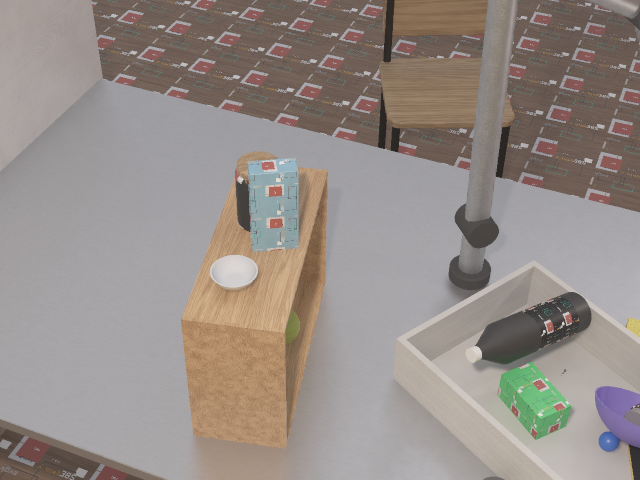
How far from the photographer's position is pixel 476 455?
2.018 m

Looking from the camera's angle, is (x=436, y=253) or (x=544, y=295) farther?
(x=436, y=253)

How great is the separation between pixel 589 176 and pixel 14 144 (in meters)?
2.279

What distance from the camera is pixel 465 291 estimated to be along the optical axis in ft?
7.778

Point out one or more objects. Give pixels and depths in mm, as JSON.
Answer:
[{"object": "bottle", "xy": [532, 329], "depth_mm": 2069}]

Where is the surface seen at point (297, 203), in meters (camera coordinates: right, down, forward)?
(-0.042, -0.068, 1.909)

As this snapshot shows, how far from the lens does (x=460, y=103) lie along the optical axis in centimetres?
358.0

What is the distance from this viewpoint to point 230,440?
2.038 m

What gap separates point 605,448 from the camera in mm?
2007

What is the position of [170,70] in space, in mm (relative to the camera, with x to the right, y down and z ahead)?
(-666, -755, 4584)

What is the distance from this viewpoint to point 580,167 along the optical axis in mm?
4075

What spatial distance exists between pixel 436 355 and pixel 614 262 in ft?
1.809

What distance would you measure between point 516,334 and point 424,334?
19.2 cm

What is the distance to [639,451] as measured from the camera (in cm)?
201.7

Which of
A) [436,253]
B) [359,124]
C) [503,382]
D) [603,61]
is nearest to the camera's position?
[503,382]

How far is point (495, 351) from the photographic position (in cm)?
203.2

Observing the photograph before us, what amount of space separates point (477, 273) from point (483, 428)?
19.66 inches

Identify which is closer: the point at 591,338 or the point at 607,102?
the point at 591,338
